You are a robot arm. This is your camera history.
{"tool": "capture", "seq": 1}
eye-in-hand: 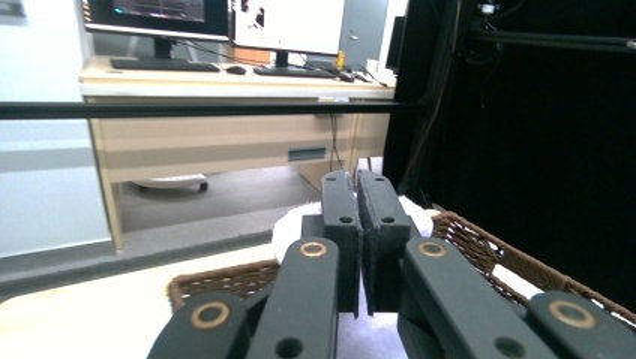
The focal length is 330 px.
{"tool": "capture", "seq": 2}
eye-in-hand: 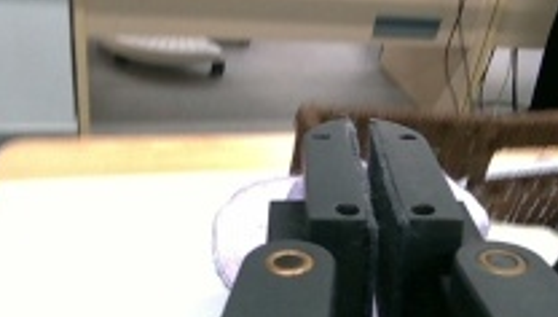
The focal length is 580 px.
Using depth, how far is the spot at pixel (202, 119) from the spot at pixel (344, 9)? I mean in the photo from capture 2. 56.7 cm
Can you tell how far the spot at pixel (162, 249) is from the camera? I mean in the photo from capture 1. 148.1 cm
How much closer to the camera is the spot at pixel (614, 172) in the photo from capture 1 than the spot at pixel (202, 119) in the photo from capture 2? 75.1 cm
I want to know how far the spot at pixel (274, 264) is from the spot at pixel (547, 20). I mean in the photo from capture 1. 151.1 cm
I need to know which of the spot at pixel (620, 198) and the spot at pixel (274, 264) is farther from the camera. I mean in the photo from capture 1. the spot at pixel (620, 198)
